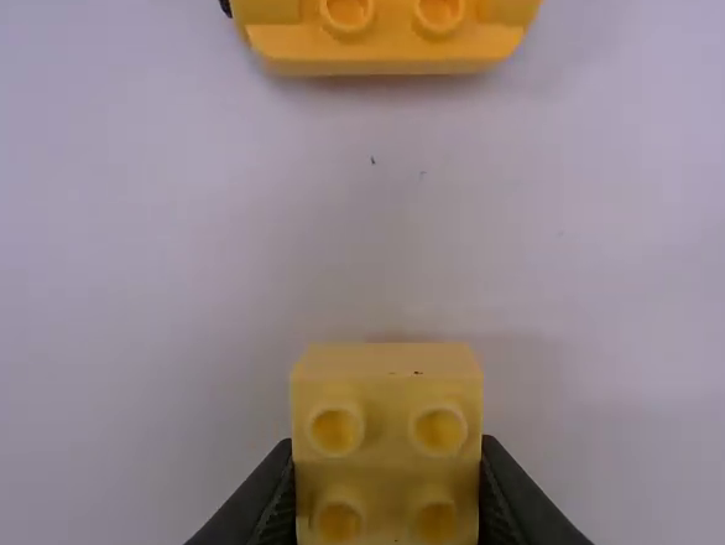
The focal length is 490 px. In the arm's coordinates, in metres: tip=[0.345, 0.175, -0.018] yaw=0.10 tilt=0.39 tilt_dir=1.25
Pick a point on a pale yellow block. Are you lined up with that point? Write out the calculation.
Pale yellow block: pixel (387, 482)
Going straight down, the gripper lands at: (389, 466)
Gap right in the picture ~ -0.003 m
Gap up in the picture ~ 0.004 m
Picture right, in the arm's axes = (cos(yaw), sin(yaw)) = (cos(0.10), sin(0.10)) = (0.995, 0.100)
Picture up, in the arm's axes = (-sin(yaw), cos(yaw)) = (-0.100, 0.995)
Move = gap right * picture right + gap up * picture up = -0.003 * (0.995, 0.100) + 0.004 * (-0.100, 0.995) = (-0.003, 0.004) m
Target = tip + move = (0.345, 0.175) + (-0.003, 0.004) = (0.342, 0.179) m
Length of the move = sqrt((-0.003)**2 + 0.004**2) = 0.005 m
Lined up (within 0.02 m)? 0.005 < 0.02, so yes
